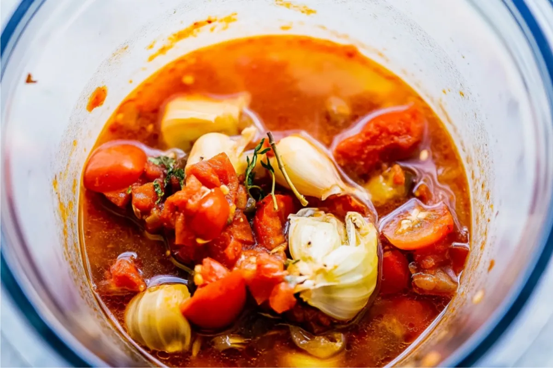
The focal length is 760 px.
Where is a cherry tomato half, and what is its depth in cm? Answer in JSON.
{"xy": [417, 225], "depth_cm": 26.9}
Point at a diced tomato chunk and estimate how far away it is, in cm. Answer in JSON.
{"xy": [381, 140], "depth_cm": 28.1}
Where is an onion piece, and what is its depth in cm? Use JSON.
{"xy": [318, 342], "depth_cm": 25.9}
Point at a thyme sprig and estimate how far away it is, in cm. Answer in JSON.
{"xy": [284, 172], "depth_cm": 26.7}
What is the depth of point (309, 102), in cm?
29.4
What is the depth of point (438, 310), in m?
0.27
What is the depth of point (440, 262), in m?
0.27
